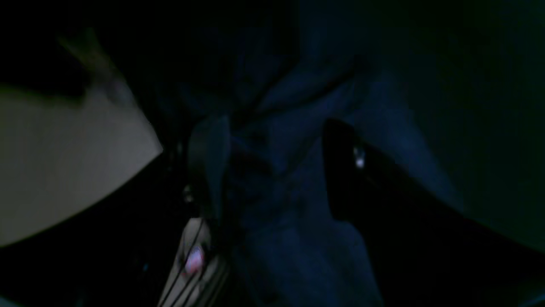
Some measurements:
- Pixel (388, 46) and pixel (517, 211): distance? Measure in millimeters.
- 185 mm
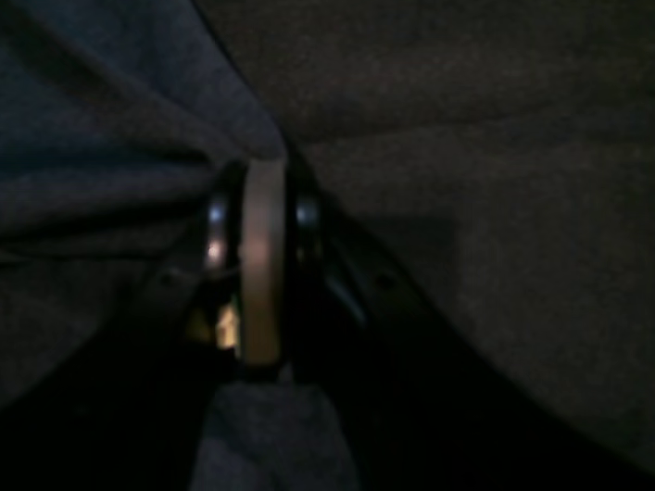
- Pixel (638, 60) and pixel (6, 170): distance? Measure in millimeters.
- 187 mm
